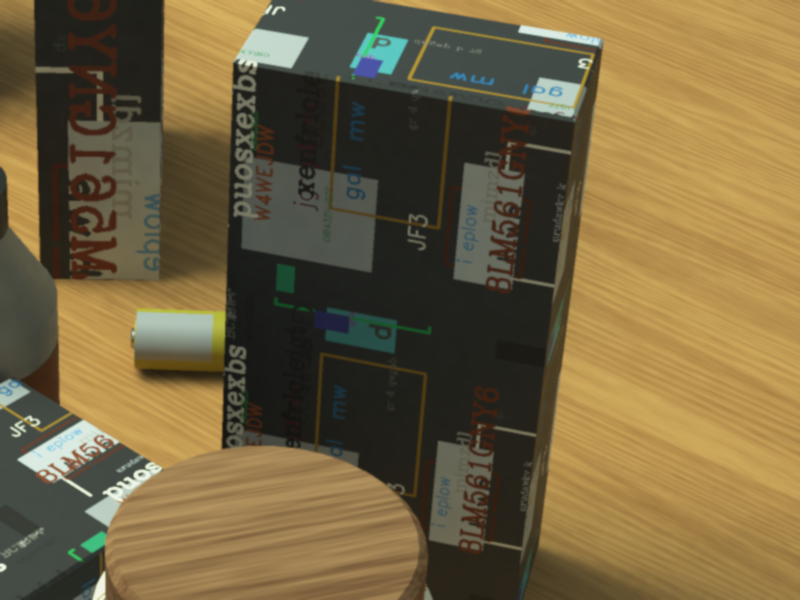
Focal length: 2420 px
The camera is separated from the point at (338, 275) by 59 cm.
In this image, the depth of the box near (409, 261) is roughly 59 cm.
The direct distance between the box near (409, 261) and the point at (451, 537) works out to 8 cm.
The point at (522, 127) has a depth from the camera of 56 cm.
